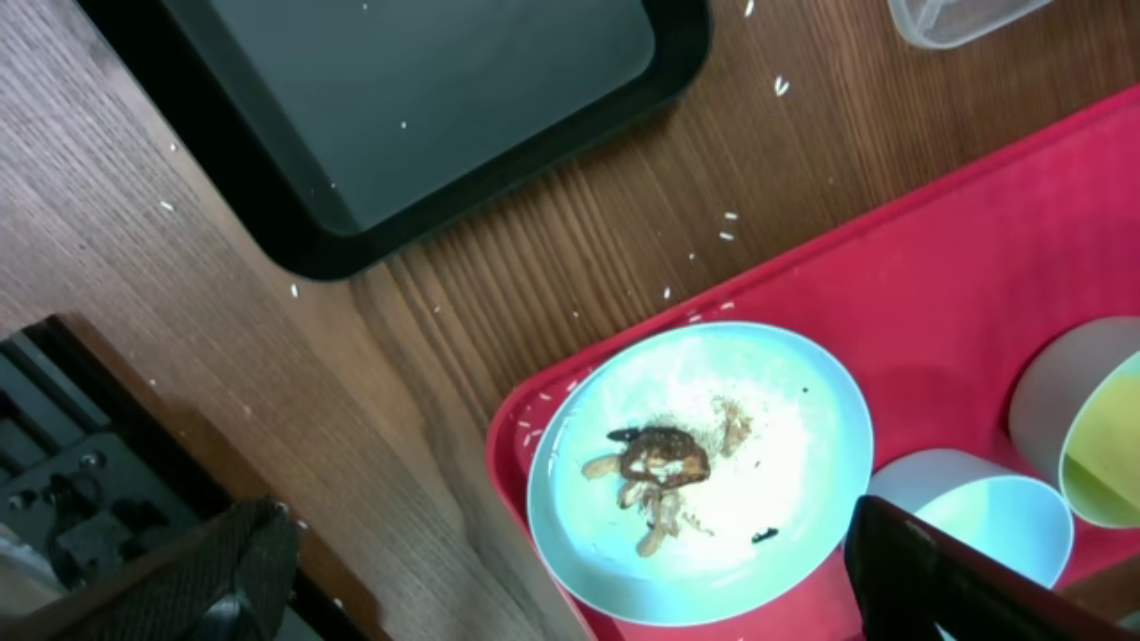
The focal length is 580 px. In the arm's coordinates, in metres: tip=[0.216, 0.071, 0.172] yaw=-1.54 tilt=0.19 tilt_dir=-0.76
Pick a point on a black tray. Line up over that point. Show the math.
Black tray: pixel (326, 230)
Spot straight below the gripper: (517, 267)
Offset right in the image ≈ -0.082 m
Offset up in the image ≈ 0.020 m
Image right, in the arm's axes = (cos(yaw), sin(yaw)) = (cos(-1.54), sin(-1.54)) = (0.031, -1.000)
Image up, in the arm's axes = (-sin(yaw), cos(yaw)) = (1.000, 0.031)
Move = offset right × image right + offset up × image up = -0.082 × (0.031, -1.000) + 0.020 × (1.000, 0.031) = (0.017, 0.083) m
Goal = tip + move = (0.216, 0.071) + (0.017, 0.083) = (0.233, 0.154) m
Length of the move = √(0.017² + 0.083²) = 0.085 m
Already lined up (within 0.02 m)? 0.085 ≥ 0.02, so no
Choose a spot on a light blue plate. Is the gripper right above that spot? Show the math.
Light blue plate: pixel (679, 588)
Spot straight below the gripper: (517, 267)
Offset right in the image ≈ 0.088 m
Offset up in the image ≈ -0.190 m
Image right, in the arm's axes = (cos(yaw), sin(yaw)) = (cos(-1.54), sin(-1.54)) = (0.031, -1.000)
Image up, in the arm's axes = (-sin(yaw), cos(yaw)) = (1.000, 0.031)
Move = offset right × image right + offset up × image up = 0.088 × (0.031, -1.000) + (-0.190) × (1.000, 0.031) = (-0.187, -0.094) m
Goal = tip + move = (0.216, 0.071) + (-0.187, -0.094) = (0.029, -0.023) m
Length of the move = √((-0.187)² + (-0.094)²) = 0.209 m
Lined up (within 0.02 m)? 0.209 ≥ 0.02, so no
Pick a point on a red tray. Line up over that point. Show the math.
Red tray: pixel (939, 287)
Spot straight below the gripper: (517, 267)
Offset right in the image ≈ 0.221 m
Offset up in the image ≈ -0.015 m
Image right, in the arm's axes = (cos(yaw), sin(yaw)) = (cos(-1.54), sin(-1.54)) = (0.031, -1.000)
Image up, in the arm's axes = (-sin(yaw), cos(yaw)) = (1.000, 0.031)
Move = offset right × image right + offset up × image up = 0.221 × (0.031, -1.000) + (-0.015) × (1.000, 0.031) = (-0.008, -0.221) m
Goal = tip + move = (0.216, 0.071) + (-0.008, -0.221) = (0.208, -0.150) m
Length of the move = √((-0.008)² + (-0.221)²) = 0.221 m
Already lined up (within 0.02 m)? 0.221 ≥ 0.02, so no
